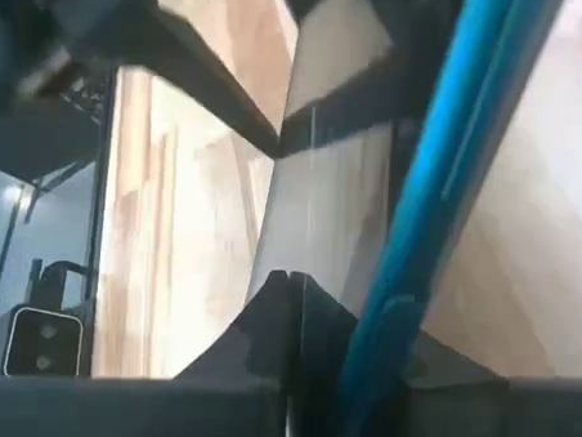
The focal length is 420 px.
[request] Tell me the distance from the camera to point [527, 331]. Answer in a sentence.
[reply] Point [527, 331] sits about 5.2 inches away.
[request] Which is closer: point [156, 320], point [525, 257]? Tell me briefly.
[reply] Going with point [525, 257].
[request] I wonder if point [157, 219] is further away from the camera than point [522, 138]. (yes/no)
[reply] yes
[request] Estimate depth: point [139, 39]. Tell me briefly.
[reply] About 5.2 inches.
